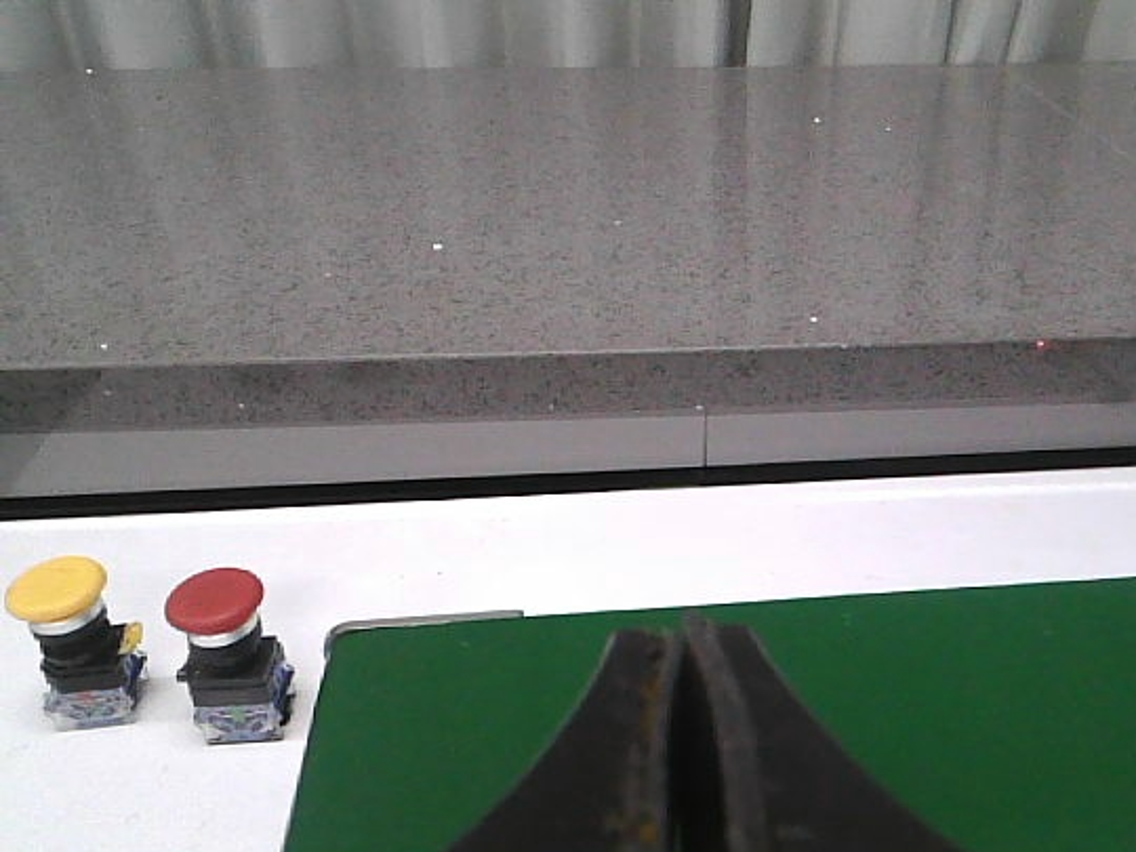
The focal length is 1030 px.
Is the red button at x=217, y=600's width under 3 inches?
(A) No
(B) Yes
(B) Yes
